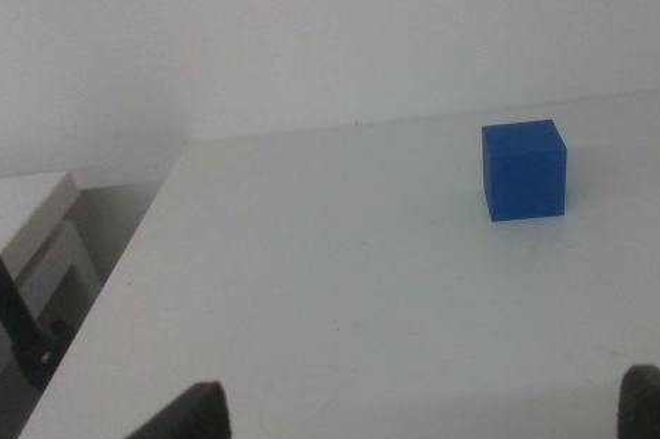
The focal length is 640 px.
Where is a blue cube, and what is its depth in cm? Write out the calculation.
Pixel: (523, 144)
Opposite edges: (521, 123), (529, 217)
Span in pixels = sqrt((529 - 521)^2 + (217 - 123)^2) = 94 px
True span ≈ 6.7 cm
Distance = focal length * true span / span in pixels = 640 * 6.7 / 94 = 45.6 cm
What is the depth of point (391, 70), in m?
0.60
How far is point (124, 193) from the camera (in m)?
0.67
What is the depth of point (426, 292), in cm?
39.0
